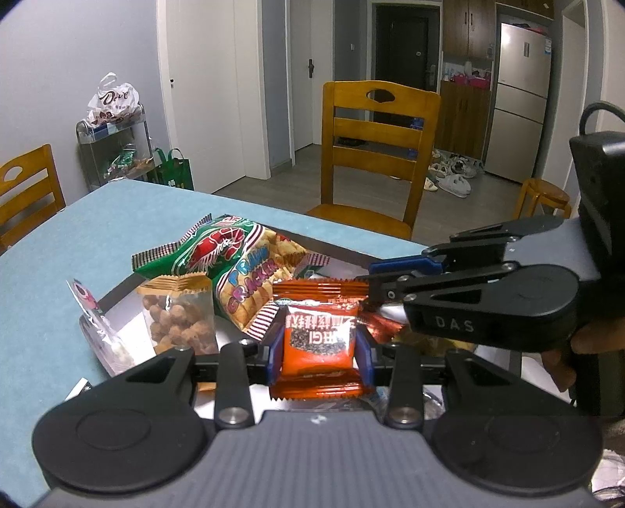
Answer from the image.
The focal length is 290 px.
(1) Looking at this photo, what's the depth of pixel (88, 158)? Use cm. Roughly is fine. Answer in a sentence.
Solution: The camera sees pixel (88, 158) at a depth of 97 cm.
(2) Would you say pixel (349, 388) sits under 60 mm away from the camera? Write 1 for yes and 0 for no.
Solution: 0
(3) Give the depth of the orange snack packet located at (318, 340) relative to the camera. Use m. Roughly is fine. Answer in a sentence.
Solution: The distance between the lens and the orange snack packet located at (318, 340) is 0.14 m.
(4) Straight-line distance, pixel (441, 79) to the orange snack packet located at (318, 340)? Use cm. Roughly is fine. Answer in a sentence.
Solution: A string stretched from pixel (441, 79) to the orange snack packet located at (318, 340) would measure 336 cm.
